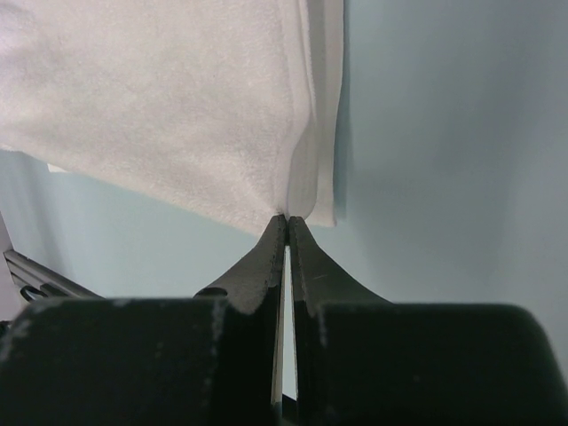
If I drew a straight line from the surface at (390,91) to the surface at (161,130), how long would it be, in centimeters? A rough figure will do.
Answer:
Measured point to point, the surface at (390,91) and the surface at (161,130) are 18 centimeters apart.
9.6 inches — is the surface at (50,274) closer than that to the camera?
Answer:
nope
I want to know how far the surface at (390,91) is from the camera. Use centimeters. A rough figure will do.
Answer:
Along the camera's viewing axis, the surface at (390,91) is 16 centimeters out.
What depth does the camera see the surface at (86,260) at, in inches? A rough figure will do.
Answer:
The distance between the lens and the surface at (86,260) is 16 inches.
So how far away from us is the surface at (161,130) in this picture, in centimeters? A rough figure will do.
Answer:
The range from the camera to the surface at (161,130) is 26 centimeters.
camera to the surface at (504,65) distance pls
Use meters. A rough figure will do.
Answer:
The surface at (504,65) appears at a camera distance of 0.13 meters.
